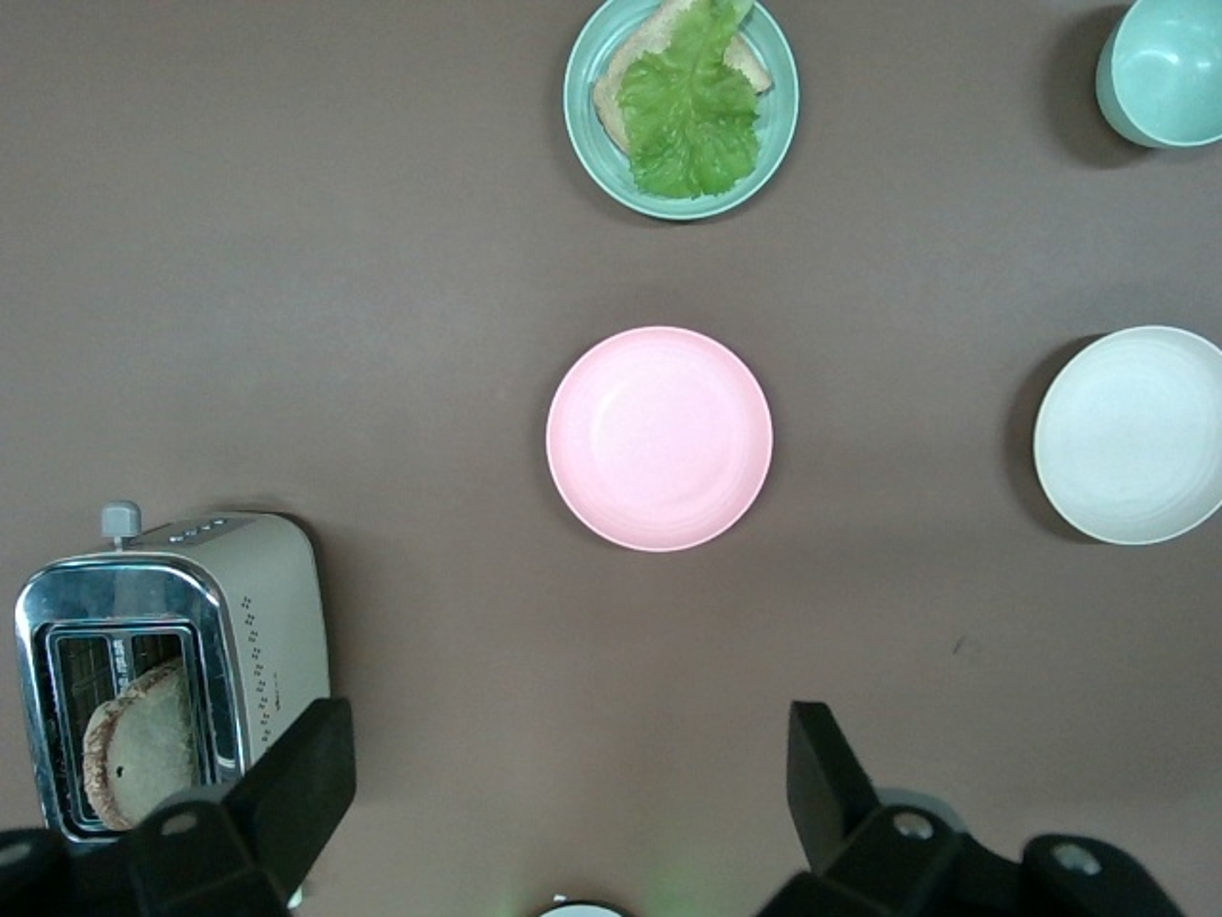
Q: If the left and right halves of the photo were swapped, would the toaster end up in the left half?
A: No
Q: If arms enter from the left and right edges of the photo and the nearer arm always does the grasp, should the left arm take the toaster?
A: Yes
